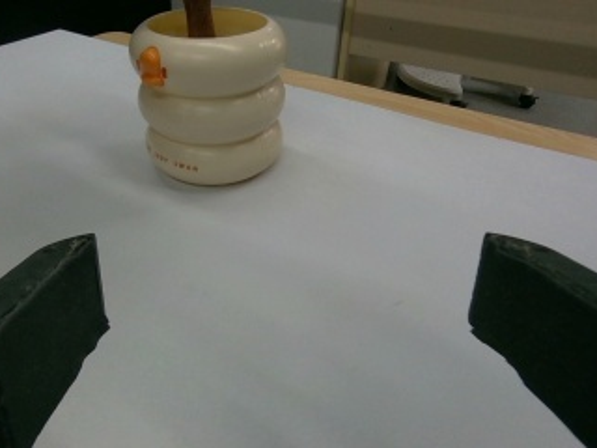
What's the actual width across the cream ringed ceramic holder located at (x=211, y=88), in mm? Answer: about 96 mm
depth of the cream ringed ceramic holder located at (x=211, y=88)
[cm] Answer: about 24.0 cm
